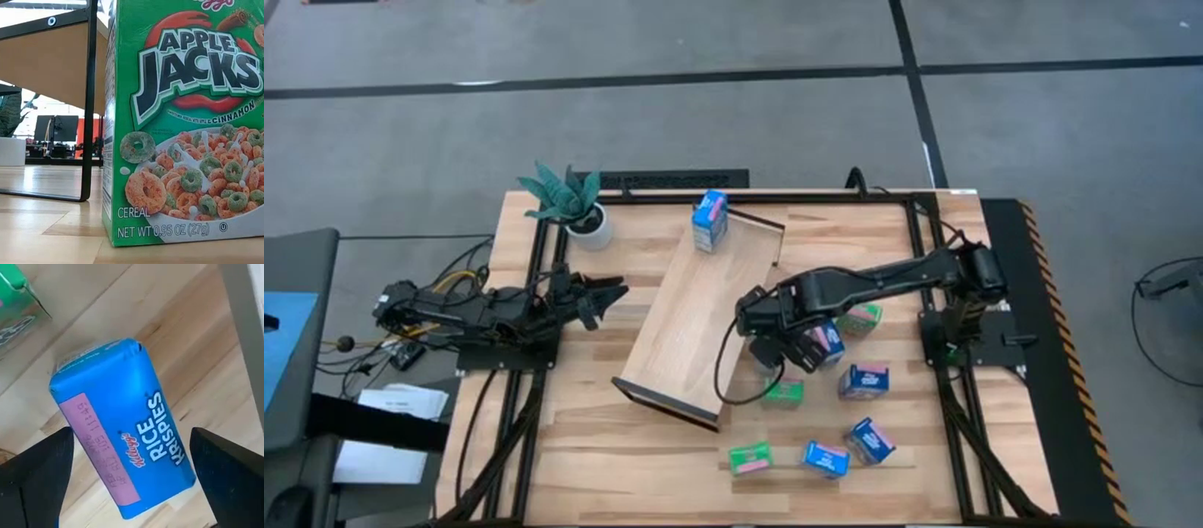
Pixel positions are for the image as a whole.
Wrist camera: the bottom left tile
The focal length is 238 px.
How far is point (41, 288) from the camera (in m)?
0.189
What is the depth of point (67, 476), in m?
0.093
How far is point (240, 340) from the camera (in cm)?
8.1
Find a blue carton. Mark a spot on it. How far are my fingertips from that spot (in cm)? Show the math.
Where the fingertips would meet: pixel (132, 437), depth ~ 10.9 cm
Blue carton: pixel (123, 429), depth ~ 9.3 cm
Forward = object depth - fingertip depth = 9.3 - 10.9 = -1.6 cm
Right of the fingertips ~ -0.5 cm
Down from the fingertips ~ -0.6 cm
Total distance = sqrt(forward**2 + right**2 + down**2) = sqrt((-1.6)**2 + (-0.5)**2 + (-0.6)**2) = 1.8 cm
